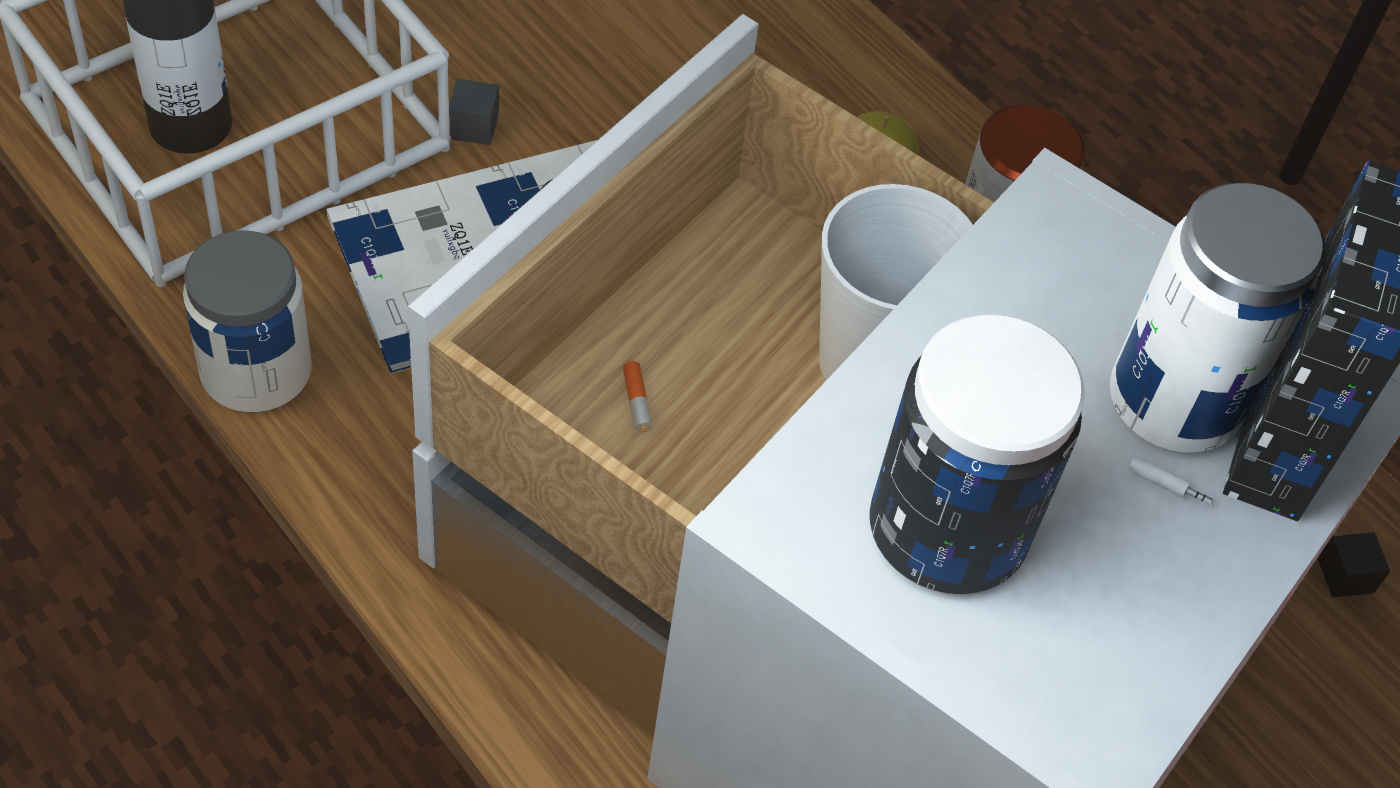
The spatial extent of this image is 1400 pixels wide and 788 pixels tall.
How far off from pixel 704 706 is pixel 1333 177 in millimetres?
1651

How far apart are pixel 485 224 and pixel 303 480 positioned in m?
0.240

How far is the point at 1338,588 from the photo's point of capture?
1.307 meters

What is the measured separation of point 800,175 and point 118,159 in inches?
17.79

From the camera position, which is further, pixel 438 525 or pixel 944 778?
pixel 438 525

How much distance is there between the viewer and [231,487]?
208.5 centimetres

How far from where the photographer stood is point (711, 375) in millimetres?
1185

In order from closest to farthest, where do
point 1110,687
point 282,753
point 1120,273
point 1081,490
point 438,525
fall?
point 1110,687
point 1081,490
point 1120,273
point 438,525
point 282,753

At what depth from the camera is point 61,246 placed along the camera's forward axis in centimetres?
224.3

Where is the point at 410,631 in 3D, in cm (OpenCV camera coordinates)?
(-18.1, 14.8, 124.6)

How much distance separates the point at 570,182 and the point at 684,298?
145 millimetres

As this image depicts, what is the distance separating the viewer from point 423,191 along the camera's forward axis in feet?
4.712

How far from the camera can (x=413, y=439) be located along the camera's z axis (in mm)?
1327

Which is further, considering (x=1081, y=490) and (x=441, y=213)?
(x=441, y=213)

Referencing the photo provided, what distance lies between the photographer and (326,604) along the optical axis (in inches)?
79.39

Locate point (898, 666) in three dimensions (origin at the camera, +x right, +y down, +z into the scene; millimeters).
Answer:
(92, 127, 928)

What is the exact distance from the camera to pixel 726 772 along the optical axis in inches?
44.13
